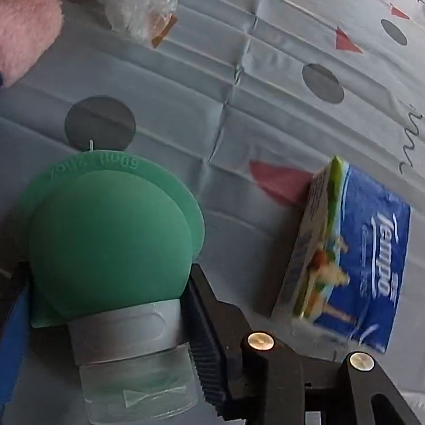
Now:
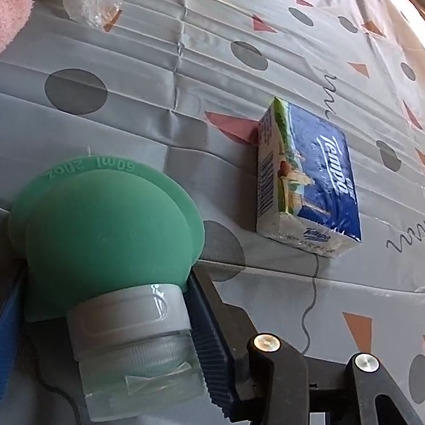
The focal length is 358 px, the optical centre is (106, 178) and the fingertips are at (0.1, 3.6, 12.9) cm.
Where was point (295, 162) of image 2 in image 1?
[333, 254]
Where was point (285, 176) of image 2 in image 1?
[315, 270]
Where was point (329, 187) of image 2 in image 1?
[367, 287]
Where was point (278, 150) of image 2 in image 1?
[318, 234]
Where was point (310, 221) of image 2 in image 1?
[326, 329]
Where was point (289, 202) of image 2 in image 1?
[308, 305]
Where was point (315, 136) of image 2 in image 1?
[371, 215]
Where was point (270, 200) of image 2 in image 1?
[291, 294]
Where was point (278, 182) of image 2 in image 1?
[305, 276]
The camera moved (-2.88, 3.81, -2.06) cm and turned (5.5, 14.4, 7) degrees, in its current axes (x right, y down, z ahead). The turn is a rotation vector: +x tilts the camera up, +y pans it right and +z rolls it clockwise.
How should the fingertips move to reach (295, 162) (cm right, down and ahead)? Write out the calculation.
In image 1: (333, 254)
Lens distortion: large, but it has little effect on this depth
Without the rotation = (333, 254) rotated by (-5.5, -14.4, -7) degrees = (234, 259)
Shift in y = 259 - 162 = 97 px
Pixels from centre = 259 - 178 = 81 px
Depth = (focal length × move down - pixels from centre × move ahead) / shift = (358 × 3.81 - 81 × (-2.06)) / 97 = (1363.98 - (-166.86)) / 97 = 1530.84 / 97 = 15.8 cm
Right of the camera ≈ 9.3 cm
Down from the camera ≈ -0.8 cm
From the fingertips = (right, down, depth) - fingertips = (9.3, -0.8, 15.8) - (0.1, 3.6, 12.9) = (9.2, -4.4, 2.9) cm
Between the fingers? no
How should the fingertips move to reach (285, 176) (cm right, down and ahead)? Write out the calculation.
In image 1: (315, 270)
Lens distortion: large, but it has little effect on this depth
Without the rotation = (315, 270) rotated by (-5.5, -14.4, -7) degrees = (222, 277)
Shift in y = 277 - 176 = 101 px
Pixels from centre = 277 - 178 = 99 px
Depth = (focal length × move down - pixels from centre × move ahead) / shift = (358 × 3.81 - 99 × (-2.06)) / 101 = (1363.98 - (-203.94)) / 101 = 1567.92 / 101 = 15.5 cm
Right of the camera ≈ 8.5 cm
Down from the camera ≈ -0.1 cm
From the fingertips = (right, down, depth) - fingertips = (8.5, -0.1, 15.5) - (0.1, 3.6, 12.9) = (8.4, -3.7, 2.6) cm
Between the fingers? no
